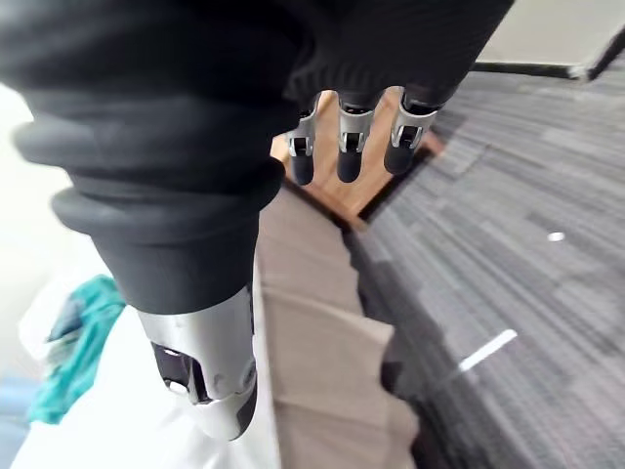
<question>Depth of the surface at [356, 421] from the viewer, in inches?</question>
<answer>16.6</answer>
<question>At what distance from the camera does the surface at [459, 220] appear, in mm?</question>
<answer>792</answer>
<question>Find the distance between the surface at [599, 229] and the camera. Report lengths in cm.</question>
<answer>54.9</answer>
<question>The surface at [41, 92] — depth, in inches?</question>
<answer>1.8</answer>
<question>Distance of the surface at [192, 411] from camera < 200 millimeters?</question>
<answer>yes</answer>
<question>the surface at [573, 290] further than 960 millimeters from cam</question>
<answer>no</answer>
